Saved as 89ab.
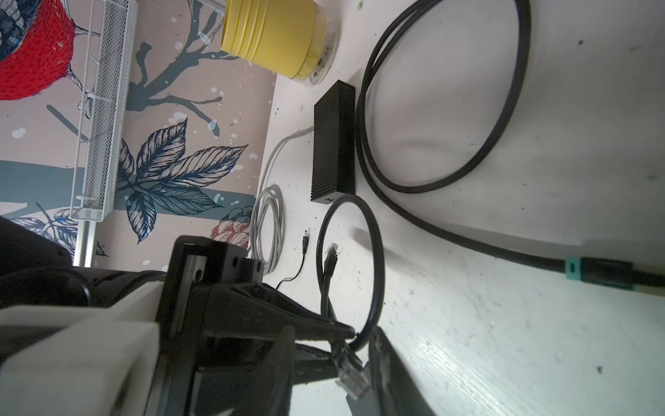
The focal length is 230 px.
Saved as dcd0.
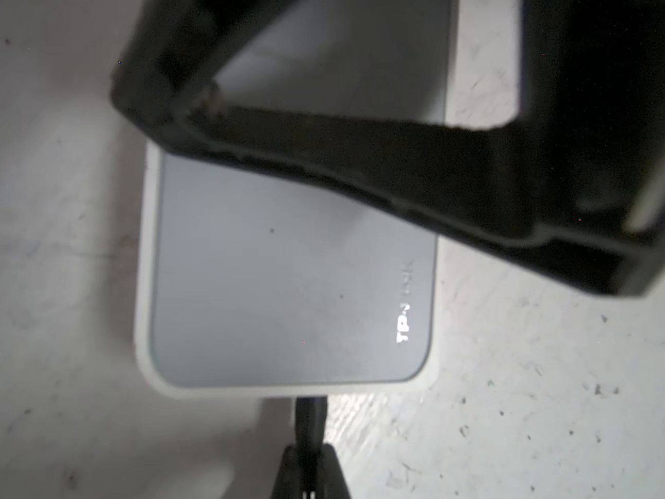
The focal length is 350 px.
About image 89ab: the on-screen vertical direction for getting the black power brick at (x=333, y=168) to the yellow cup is up
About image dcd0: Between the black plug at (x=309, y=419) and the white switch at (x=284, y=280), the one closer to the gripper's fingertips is the black plug.
